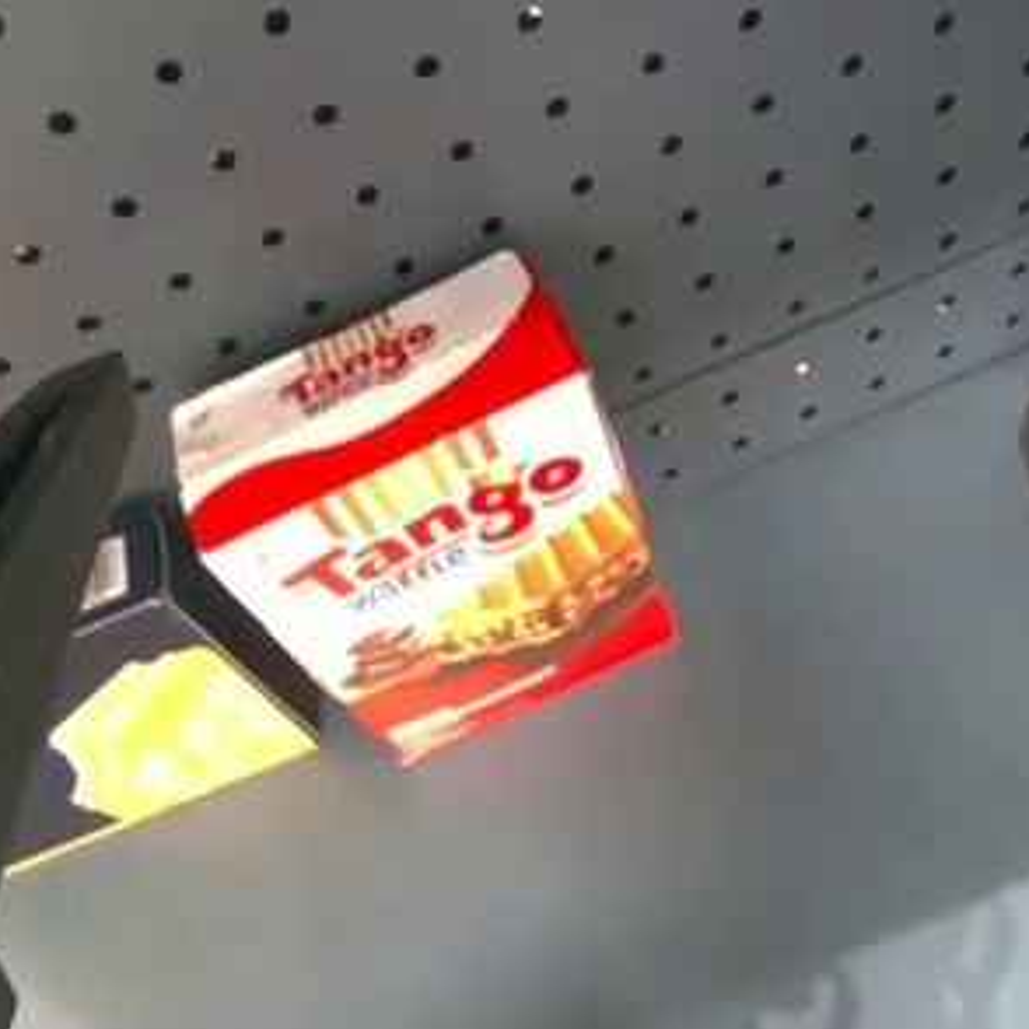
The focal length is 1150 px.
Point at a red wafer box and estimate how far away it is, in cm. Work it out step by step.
Location: (411, 509)
Edges: (248, 606), (609, 435)
Size in pixels = √((609 − 248)² + (606 − 435)²) = 399 px
Real size ≈ 9.8 cm
Distance from the camera = focal length × real size / size in pixels = 1150 × 9.8 / 399 = 28.2 cm
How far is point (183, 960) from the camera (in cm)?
34.9
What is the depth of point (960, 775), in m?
0.318
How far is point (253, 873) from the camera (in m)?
0.361
